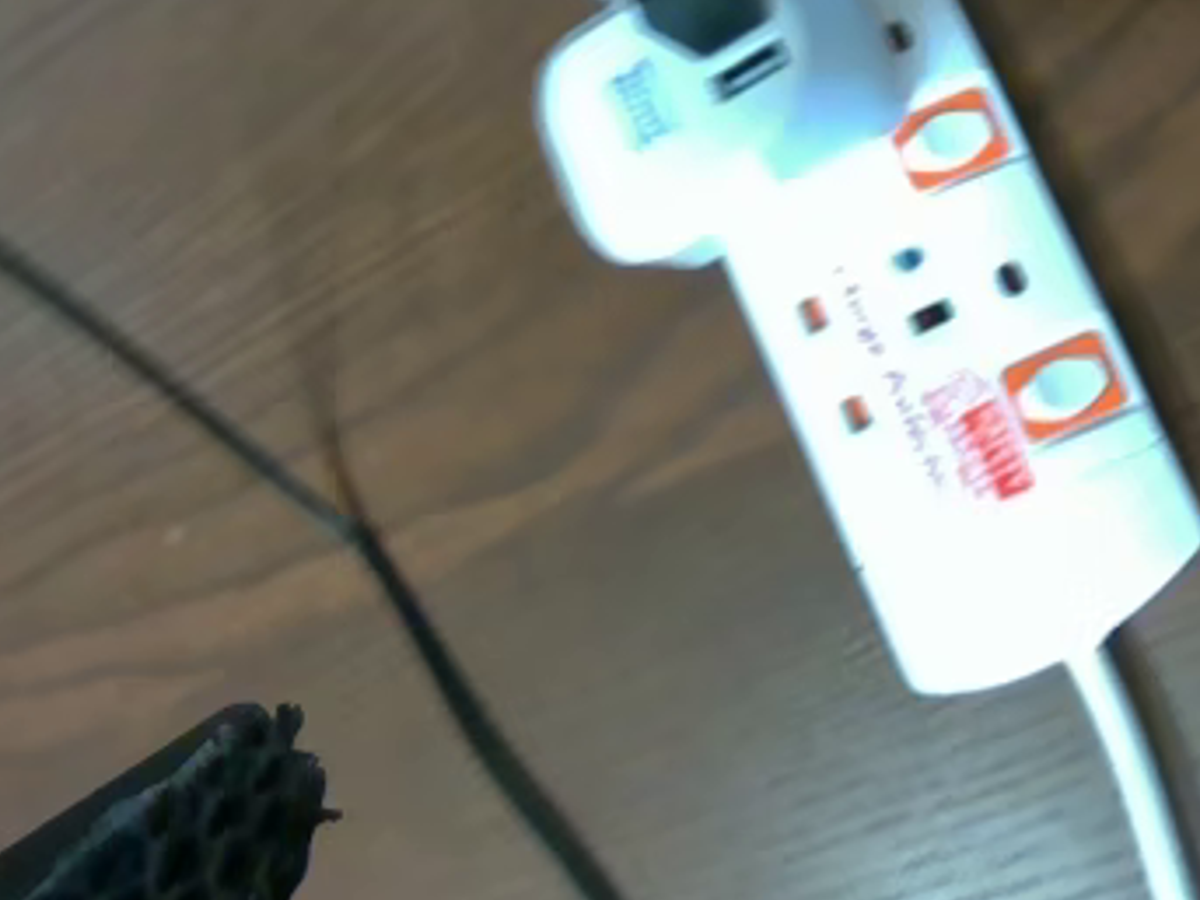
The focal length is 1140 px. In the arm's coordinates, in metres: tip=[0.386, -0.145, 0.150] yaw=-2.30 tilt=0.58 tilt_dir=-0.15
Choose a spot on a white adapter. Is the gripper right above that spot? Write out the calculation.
White adapter: pixel (809, 155)
Going straight down, the gripper lands at: (1007, 569)
Error right in the picture ≈ -0.031 m
Error up in the picture ≈ 0.075 m
Picture right, in the arm's axes = (cos(yaw), sin(yaw)) = (cos(-2.30), sin(-2.30)) = (-0.666, -0.746)
Picture up, in the arm's axes = (-sin(yaw), cos(yaw)) = (0.746, -0.666)
Move = error right × picture right + error up × picture up = -0.031 × (-0.666, -0.746) + 0.075 × (0.746, -0.666) = (0.077, -0.027) m
New position = tip + move = (0.386, -0.145) + (0.077, -0.027) = (0.463, -0.172) m
Distance to move = √(0.077² + (-0.027)²) = 0.082 m
Lined up (within 0.02 m)? 0.082 ≥ 0.02, so no
